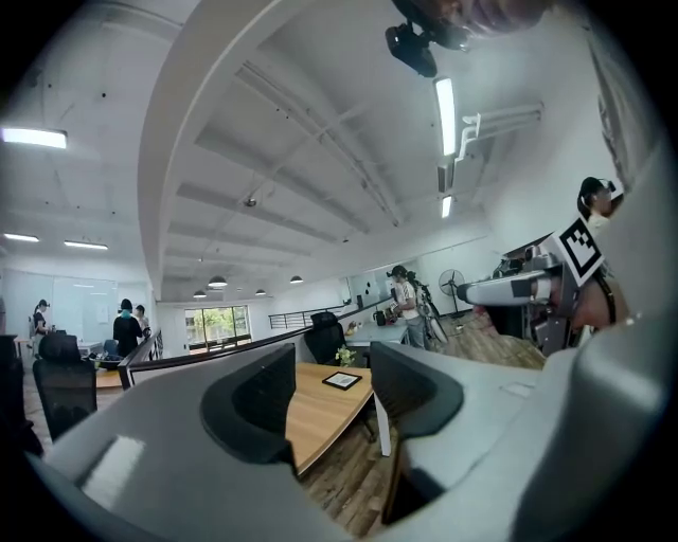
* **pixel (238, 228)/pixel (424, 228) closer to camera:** pixel (238, 228)
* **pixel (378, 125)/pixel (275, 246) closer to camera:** pixel (378, 125)
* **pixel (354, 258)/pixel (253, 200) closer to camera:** pixel (253, 200)
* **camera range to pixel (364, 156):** 8 feet
